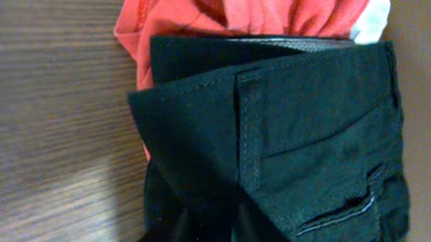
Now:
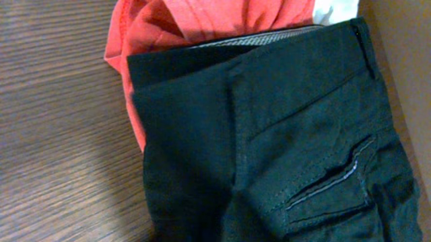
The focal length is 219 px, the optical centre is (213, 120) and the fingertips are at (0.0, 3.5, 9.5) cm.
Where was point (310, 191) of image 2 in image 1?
[326, 221]
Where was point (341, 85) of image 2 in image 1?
[371, 109]
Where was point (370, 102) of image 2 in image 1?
[390, 131]
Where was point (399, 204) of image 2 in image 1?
[397, 239]
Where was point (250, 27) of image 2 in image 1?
[296, 29]
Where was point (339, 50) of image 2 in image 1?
[375, 72]
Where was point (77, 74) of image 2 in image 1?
[76, 47]
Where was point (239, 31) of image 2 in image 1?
[284, 31]
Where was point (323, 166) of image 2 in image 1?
[343, 195]
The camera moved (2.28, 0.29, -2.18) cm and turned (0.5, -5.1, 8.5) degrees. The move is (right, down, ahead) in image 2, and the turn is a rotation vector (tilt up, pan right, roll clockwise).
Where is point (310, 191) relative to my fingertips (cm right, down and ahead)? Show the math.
Same point in image 1: (326, 221)
Lens distortion: small
With the camera's turn undone = (326, 221) rotated by (-0.5, 5.1, -8.5) degrees = (367, 209)
Disparity in x = 367 − 310 = 57 px
Pixels from centre = 367 − 213 = 154 px
Depth = (focal length × move right − pixels from centre × move ahead) ÷ disparity = (219 × 2.28 − 154 × (-2.18)) ÷ 57 = (499.32 − (-335.72)) ÷ 57 = 835.04 ÷ 57 = 14.6 cm
Right of the camera = (x − centre x) × depth ÷ focal length = (310 − 213) × 14.6 ÷ 219 = 6.5 cm
Down from the camera = (y − centre y) × depth ÷ focal length = (191 − 120) × 14.6 ÷ 219 = 4.7 cm
Offset = (right, down, depth) − fingertips = (6.5, 4.7, 14.6) − (0.0, 3.5, 9.5) = (6.5, 1.2, 5.1) cm
Is that point where the fingertips would close? no
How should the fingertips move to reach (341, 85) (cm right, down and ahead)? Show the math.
Same point in image 1: (371, 109)
Lens distortion: small
With the camera's turn undone = (371, 109) rotated by (-0.5, 5.1, -8.5) degrees = (399, 84)
Disparity in x = 399 − 341 = 58 px
Pixels from centre = 399 − 213 = 186 px
Depth = (focal length × move right − pixels from centre × move ahead) ÷ disparity = (219 × 2.28 − 186 × (-2.18)) ÷ 58 = (499.32 − (-405.48)) ÷ 58 = 904.8 ÷ 58 = 15.6 cm
Right of the camera = (x − centre x) × depth ÷ focal length = (341 − 213) × 15.6 ÷ 219 = 9.1 cm
Down from the camera = (y − centre y) × depth ÷ focal length = (85 − 120) × 15.6 ÷ 219 = -2.5 cm
Offset = (right, down, depth) − fingertips = (9.1, -2.5, 15.6) − (0.0, 3.5, 9.5) = (9.1, -6.0, 6.1) cm
Is that point where the fingertips would close? no
